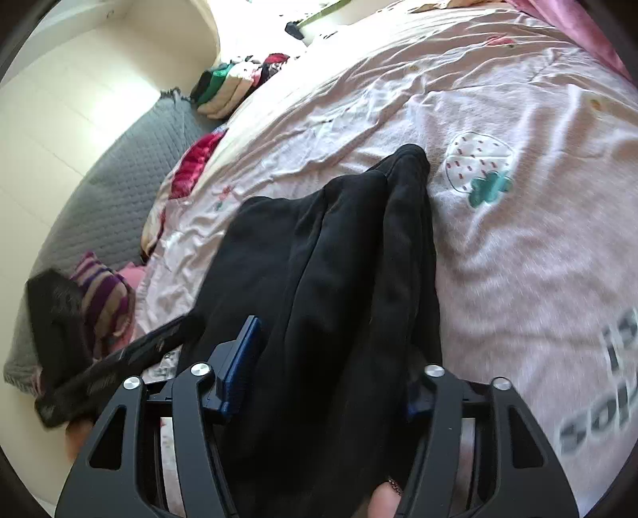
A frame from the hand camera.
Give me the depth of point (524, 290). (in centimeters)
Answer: About 9.1 centimetres from the camera.
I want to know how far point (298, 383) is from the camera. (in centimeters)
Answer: The camera is 9.5 centimetres from point (298, 383).
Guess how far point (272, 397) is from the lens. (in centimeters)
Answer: I'd say 9.7 centimetres.
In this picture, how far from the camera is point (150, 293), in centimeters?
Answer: I'd say 55.3 centimetres.
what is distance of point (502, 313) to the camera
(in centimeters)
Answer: The depth is 9.5 centimetres.
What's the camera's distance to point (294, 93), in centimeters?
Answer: Its depth is about 60.5 centimetres.
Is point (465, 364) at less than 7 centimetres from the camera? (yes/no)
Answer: No.
